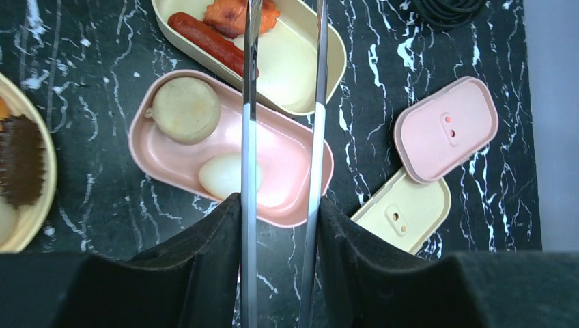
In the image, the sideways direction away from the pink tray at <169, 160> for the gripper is right.
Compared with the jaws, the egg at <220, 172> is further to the left in the image.
